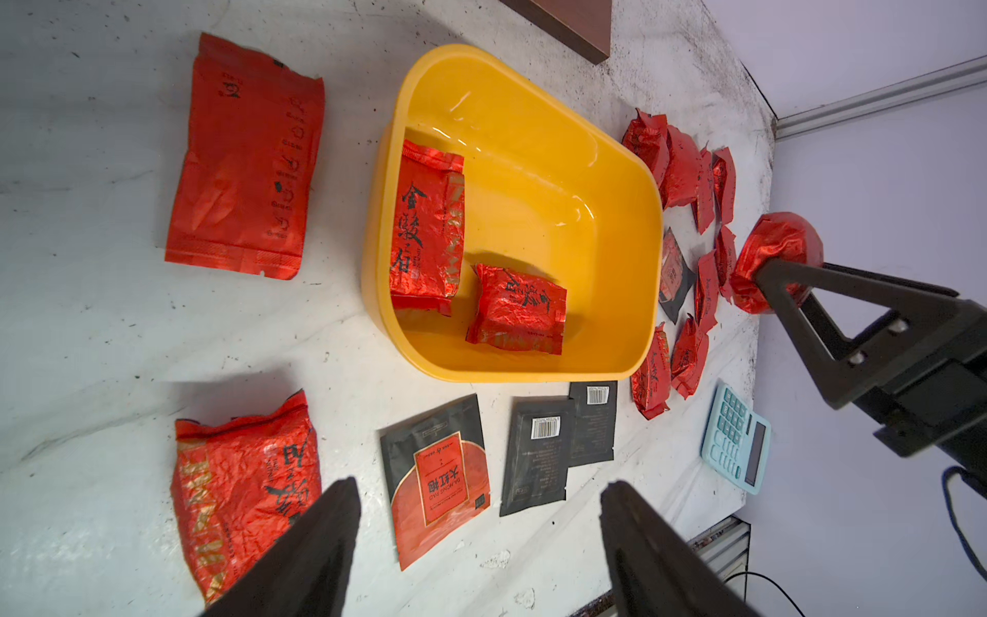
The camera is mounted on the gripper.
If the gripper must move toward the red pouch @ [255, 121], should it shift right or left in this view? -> left
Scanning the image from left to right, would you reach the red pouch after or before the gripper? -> before
